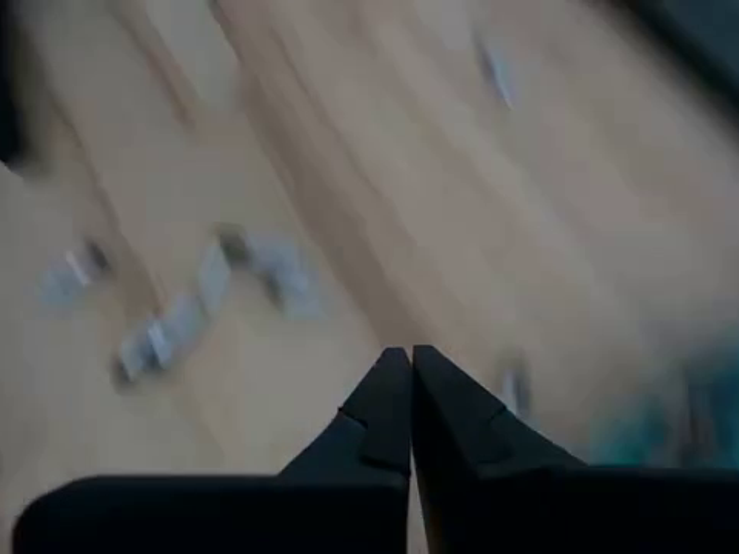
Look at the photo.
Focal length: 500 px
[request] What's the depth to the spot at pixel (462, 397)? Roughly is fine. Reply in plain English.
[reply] Judging by eye, the spot at pixel (462, 397) is 8 cm from the camera.
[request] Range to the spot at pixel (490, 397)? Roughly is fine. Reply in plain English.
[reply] The depth at the spot at pixel (490, 397) is 8 cm.
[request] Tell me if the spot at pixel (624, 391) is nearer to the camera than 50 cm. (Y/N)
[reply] Y
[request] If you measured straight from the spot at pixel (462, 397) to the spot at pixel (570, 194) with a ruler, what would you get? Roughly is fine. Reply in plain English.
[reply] In the real scene, the spot at pixel (462, 397) and the spot at pixel (570, 194) are separated by 28 cm, point to point.
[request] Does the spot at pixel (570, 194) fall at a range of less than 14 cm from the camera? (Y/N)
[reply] N
